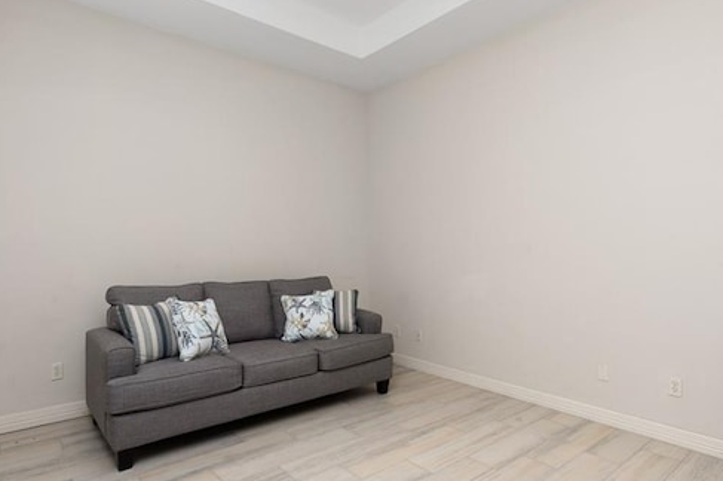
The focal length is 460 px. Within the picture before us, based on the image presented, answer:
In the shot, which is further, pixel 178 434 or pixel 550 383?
pixel 550 383

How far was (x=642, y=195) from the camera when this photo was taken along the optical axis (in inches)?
116

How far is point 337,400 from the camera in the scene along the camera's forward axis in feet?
11.6

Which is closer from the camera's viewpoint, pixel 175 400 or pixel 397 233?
pixel 175 400

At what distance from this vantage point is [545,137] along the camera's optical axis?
11.4ft

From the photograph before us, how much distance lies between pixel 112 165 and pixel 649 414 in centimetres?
401

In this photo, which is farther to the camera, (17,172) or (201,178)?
(201,178)

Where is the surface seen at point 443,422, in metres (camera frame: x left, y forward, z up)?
(-0.55, 3.11, -1.24)

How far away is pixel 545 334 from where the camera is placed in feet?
11.3

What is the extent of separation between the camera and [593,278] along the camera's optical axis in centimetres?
318

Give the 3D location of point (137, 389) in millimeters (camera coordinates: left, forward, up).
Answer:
(1217, 2431, -809)

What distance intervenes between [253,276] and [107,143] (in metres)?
1.57

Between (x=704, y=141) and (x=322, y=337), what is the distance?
275 centimetres

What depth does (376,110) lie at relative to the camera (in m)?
4.97

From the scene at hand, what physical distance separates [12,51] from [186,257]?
177 centimetres

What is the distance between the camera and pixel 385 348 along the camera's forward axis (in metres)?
3.62

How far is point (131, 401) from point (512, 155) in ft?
10.3

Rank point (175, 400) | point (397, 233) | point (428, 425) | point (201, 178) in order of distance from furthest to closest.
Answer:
point (397, 233) → point (201, 178) → point (428, 425) → point (175, 400)

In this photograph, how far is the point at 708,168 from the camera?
2.68 metres

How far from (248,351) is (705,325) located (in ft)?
9.32

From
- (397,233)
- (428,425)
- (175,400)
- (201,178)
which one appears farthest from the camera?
(397,233)

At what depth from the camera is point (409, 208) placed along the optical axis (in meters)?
4.57

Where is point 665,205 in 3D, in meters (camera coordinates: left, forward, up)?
(-1.85, 2.84, 0.21)
